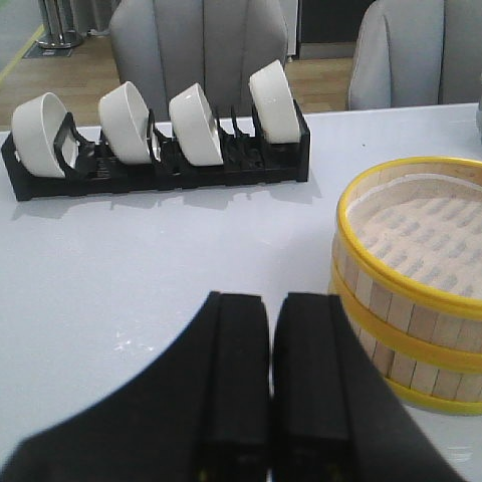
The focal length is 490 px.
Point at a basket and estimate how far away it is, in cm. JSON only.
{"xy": [463, 260], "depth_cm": 43.6}
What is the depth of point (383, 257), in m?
0.436
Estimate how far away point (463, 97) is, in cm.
108.6
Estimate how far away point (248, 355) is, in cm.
8.9
